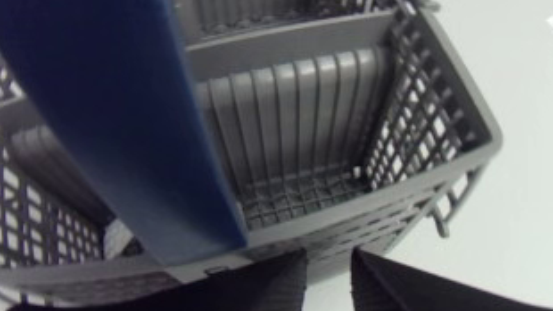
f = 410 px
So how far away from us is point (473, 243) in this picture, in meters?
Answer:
0.193 meters
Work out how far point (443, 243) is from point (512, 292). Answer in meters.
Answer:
0.048 meters
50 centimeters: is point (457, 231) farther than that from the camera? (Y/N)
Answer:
N
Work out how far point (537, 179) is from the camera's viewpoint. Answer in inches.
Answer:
8.2 inches
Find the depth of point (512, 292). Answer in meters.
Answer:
0.179 meters
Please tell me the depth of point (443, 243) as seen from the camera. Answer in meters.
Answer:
0.194 meters
